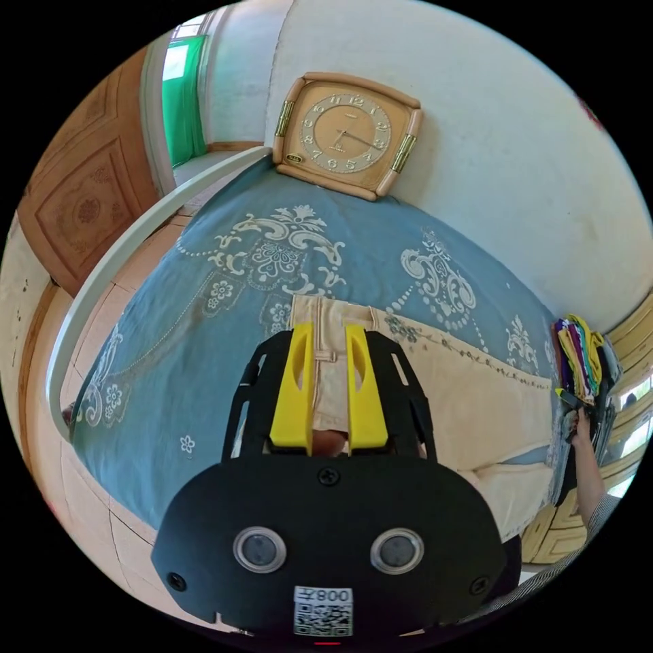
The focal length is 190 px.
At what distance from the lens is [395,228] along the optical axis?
46.4 centimetres

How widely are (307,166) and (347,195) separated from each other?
0.163 m

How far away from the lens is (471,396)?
29.1 centimetres

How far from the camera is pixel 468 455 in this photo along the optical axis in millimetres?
244

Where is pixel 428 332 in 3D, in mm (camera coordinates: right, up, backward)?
(169, -2, -302)

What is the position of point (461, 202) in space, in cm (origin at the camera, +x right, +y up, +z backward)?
(46.4, 45.1, -47.9)

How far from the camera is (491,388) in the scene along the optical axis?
1.022 ft

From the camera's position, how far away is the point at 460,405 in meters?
0.278

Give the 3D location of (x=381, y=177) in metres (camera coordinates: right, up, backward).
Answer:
(0.156, 0.455, -0.447)

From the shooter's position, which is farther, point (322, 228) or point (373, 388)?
point (322, 228)

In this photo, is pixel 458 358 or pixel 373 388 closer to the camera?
pixel 373 388

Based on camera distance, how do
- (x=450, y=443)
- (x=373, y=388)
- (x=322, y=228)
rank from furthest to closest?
(x=322, y=228)
(x=450, y=443)
(x=373, y=388)

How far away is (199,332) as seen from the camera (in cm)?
25.0

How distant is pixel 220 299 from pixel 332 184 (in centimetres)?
47.2

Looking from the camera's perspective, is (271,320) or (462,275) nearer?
(271,320)

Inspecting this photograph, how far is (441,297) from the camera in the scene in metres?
0.398

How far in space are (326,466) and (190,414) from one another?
0.249m

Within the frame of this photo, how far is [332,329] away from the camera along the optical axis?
276mm

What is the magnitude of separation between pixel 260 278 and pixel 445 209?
0.672 meters

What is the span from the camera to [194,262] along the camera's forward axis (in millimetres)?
292

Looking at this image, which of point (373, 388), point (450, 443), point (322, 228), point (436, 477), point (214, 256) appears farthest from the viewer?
point (322, 228)

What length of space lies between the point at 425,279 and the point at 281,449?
45.5 centimetres

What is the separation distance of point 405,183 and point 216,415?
787 mm
